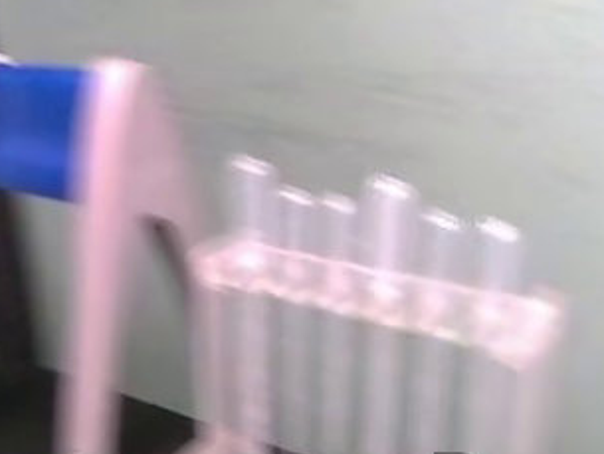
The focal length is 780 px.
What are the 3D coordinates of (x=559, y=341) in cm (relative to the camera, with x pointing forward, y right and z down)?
(73.7, 23.2, 10.5)

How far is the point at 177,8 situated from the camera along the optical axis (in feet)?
2.660

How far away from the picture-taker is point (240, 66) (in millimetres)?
796

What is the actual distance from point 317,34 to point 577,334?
36.2 centimetres

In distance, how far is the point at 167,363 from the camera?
0.995 m

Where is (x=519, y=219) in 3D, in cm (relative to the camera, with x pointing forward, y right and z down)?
(71.1, 18.9, -0.7)

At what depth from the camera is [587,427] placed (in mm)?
757

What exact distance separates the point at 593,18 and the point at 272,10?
0.289 metres

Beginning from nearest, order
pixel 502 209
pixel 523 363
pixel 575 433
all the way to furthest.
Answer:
pixel 523 363, pixel 502 209, pixel 575 433

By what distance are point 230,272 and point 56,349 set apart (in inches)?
31.66

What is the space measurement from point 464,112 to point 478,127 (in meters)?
0.018

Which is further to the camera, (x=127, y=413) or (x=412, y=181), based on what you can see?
(x=412, y=181)

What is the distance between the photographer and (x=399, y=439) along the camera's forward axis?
83.5 cm

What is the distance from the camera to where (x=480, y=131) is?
2.310 feet

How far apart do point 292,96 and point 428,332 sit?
0.491m

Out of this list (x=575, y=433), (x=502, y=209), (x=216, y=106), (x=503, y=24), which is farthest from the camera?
(x=216, y=106)

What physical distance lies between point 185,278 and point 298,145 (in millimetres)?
369

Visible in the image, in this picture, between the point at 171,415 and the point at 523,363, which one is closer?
the point at 523,363

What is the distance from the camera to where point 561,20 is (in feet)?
2.121

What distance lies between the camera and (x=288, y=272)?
36.2 centimetres

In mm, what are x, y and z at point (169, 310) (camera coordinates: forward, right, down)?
(957, -166, 103)

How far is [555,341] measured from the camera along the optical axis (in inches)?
29.03
